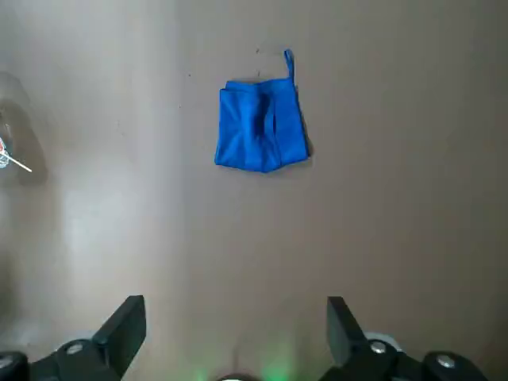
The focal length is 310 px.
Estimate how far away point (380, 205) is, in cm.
57.9
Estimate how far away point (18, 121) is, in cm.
53.8
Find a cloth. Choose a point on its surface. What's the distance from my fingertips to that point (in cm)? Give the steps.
Where the fingertips would meet: at (238, 299), depth ≈ 15.6 cm
Cloth: at (262, 135), depth ≈ 53.1 cm
Ahead = object depth − fingertip depth = 53.1 − 15.6 = 37.5 cm
Right of the fingertips ≈ 2.1 cm
Down from the fingertips ≈ -15.2 cm
Distance = √(ahead² + right² + down²) = √(37.5² + 2.1² + (-15.2)²) = 40.5 cm
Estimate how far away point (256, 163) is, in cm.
53.7
